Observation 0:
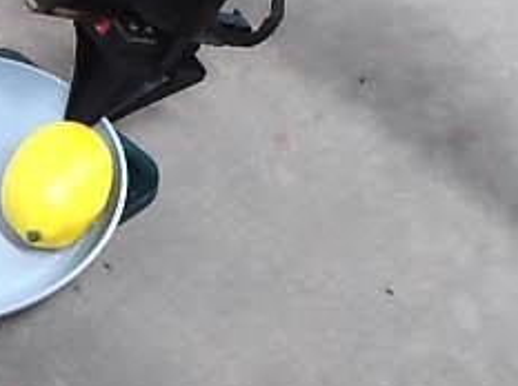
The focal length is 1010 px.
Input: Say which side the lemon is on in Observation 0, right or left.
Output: left
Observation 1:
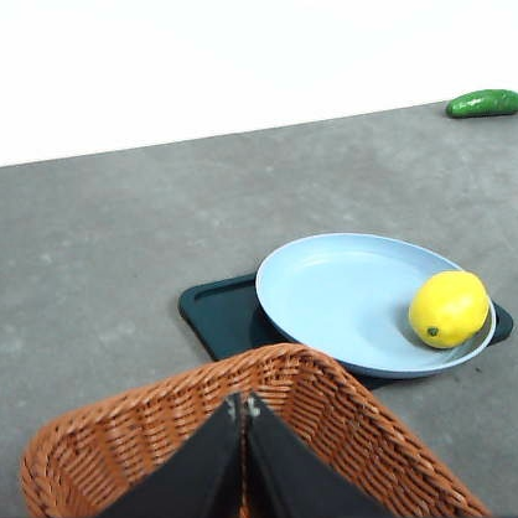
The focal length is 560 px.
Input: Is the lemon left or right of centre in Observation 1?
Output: right
